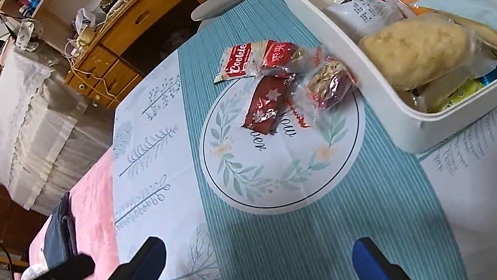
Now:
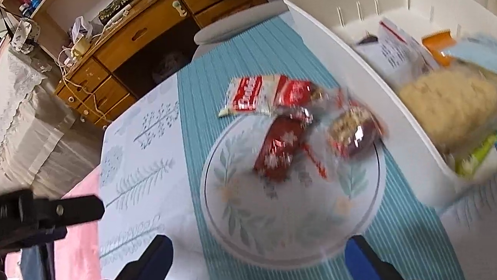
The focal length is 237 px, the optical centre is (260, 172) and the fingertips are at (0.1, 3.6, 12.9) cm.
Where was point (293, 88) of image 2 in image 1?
[275, 50]
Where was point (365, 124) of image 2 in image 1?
[338, 76]
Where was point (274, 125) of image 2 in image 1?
[260, 85]
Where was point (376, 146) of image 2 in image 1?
[355, 96]
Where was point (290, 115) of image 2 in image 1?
[275, 75]
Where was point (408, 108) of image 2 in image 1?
[368, 55]
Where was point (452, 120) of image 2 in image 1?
[412, 63]
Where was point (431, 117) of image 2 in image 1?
[390, 62]
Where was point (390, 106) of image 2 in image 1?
[352, 55]
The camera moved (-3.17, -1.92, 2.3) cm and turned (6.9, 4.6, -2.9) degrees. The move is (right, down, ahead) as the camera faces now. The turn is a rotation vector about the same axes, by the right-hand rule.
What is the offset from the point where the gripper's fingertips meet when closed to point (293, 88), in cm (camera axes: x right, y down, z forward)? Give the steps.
In image 1: (275, 50)
Lens distortion: significant, but it mostly cancels in the depth
With the camera's turn undone = (275, 50) rotated by (-6.9, -4.6, 2.9) degrees = (261, 85)
Disparity in x = 261 - 293 = -32 px
Pixels from centre = 261 - 260 = 1 px
Depth = (focal length * move right - pixels from centre * move ahead) / disparity = (237 * (-3.17) - 1 * 2.3) / (-32) = (-751.29 - 2.3) / (-32) = -753.59 / (-32) = 23.5 cm
Right of the camera ~ 3.5 cm
Down from the camera ~ -8.8 cm
Offset = (right, down, depth) - fingertips = (3.5, -8.8, 23.5) - (0.1, 3.6, 12.9) = (3.4, -12.4, 10.6) cm
Would closing now pinch that exact spot? no
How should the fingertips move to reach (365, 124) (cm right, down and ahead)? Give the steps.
In image 1: (338, 76)
Lens distortion: significant, but it mostly cancels in the depth
With the camera's turn undone = (338, 76) rotated by (-6.9, -4.6, 2.9) degrees = (319, 113)
Disparity in x = 319 - 365 = -46 px
Pixels from centre = 319 - 260 = 59 px
Depth = (focal length * move right - pixels from centre * move ahead) / disparity = (237 * (-3.17) - 59 * 2.3) / (-46) = (-751.29 - 135.7) / (-46) = -886.99 / (-46) = 19.3 cm
Right of the camera ~ 9.3 cm
Down from the camera ~ -4.3 cm
Offset = (right, down, depth) - fingertips = (9.3, -4.3, 19.3) - (0.1, 3.6, 12.9) = (9.2, -7.9, 6.4) cm
Would closing now pinch that exact spot? no
